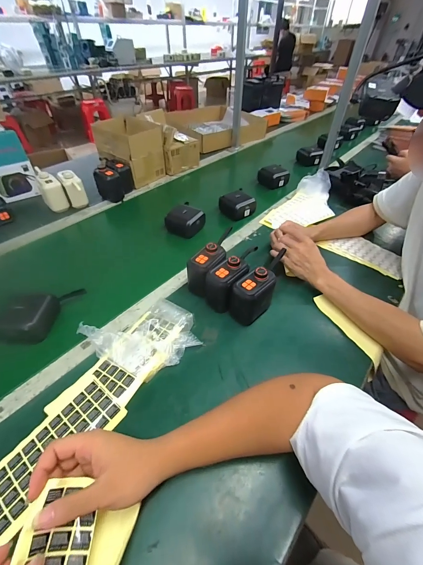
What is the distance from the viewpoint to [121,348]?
0.449 metres

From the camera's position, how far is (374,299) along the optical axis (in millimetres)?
491

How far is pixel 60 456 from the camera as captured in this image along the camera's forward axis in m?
0.277

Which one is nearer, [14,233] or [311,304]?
[311,304]

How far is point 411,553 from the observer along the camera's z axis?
162 mm

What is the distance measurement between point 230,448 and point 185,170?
2.997 feet

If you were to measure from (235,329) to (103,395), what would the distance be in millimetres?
256

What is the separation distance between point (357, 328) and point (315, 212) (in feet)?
1.376

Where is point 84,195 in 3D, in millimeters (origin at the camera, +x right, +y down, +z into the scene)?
(-408, -279, 811)

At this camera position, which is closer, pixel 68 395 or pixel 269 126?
pixel 68 395

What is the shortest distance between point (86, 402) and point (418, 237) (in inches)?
28.71

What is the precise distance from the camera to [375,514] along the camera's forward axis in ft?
0.626

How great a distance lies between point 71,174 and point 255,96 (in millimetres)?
1227

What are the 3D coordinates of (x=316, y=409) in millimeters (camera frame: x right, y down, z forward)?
(125, 152, 303)

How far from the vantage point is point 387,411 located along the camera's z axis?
28.2 centimetres

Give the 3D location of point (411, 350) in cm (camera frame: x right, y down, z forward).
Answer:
(36.2, 12.2, 45.8)

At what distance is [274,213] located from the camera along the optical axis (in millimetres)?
778

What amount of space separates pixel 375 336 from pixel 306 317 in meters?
0.130

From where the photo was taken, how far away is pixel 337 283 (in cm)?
52.3

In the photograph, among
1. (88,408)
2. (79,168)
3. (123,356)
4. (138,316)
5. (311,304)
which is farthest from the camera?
(79,168)

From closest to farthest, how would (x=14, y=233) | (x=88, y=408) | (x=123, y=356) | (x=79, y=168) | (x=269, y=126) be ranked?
1. (x=88, y=408)
2. (x=123, y=356)
3. (x=14, y=233)
4. (x=79, y=168)
5. (x=269, y=126)

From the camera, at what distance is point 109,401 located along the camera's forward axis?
0.396m

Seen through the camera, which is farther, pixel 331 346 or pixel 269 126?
pixel 269 126
